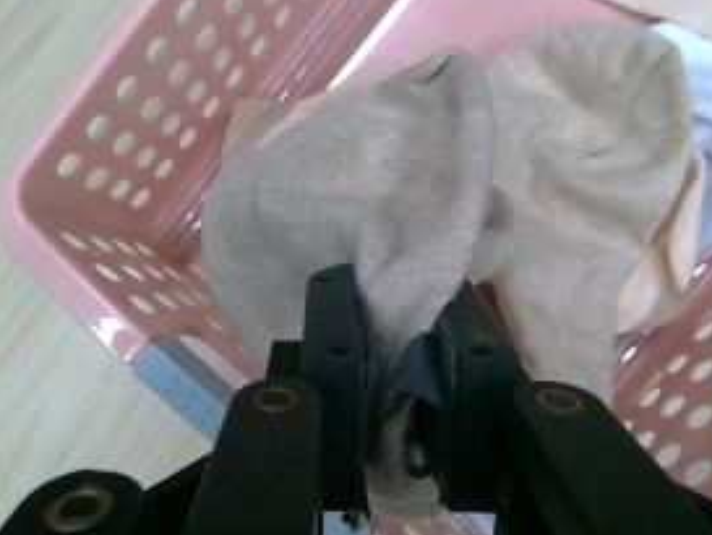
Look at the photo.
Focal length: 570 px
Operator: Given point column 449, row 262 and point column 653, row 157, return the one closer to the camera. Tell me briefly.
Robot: Going with point column 449, row 262.
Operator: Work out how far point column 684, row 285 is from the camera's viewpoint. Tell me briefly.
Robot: 19.6 cm, roughly.
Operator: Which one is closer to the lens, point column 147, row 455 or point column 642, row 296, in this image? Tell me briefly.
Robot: Point column 642, row 296 is nearer.
